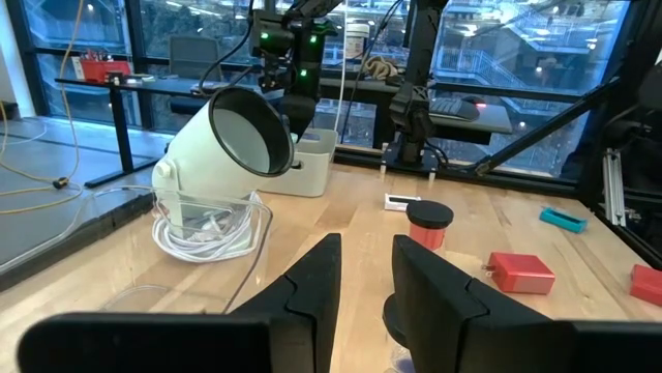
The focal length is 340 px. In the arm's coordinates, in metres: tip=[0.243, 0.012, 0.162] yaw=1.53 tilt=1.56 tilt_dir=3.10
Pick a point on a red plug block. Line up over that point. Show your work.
Red plug block: pixel (522, 275)
Spot straight below the gripper: below the picture
Offset right in the picture ≈ 0.216 m
Offset up in the picture ≈ 0.221 m
Picture right, in the arm's axes = (cos(yaw), sin(yaw)) = (cos(1.53), sin(1.53)) = (0.041, 0.999)
Picture up, in the arm's axes = (-sin(yaw), cos(yaw)) = (-0.999, 0.041)
Move = offset right × picture right + offset up × picture up = 0.216 × (0.041, 0.999) + 0.221 × (-0.999, 0.041) = (-0.212, 0.225) m
Goal = tip + move = (0.243, 0.012) + (-0.212, 0.225) = (0.031, 0.237) m
Length of the move = √((-0.212)² + 0.225²) = 0.309 m
Lined up to begin with (within 0.02 m)? 0.309 ≥ 0.02, so no
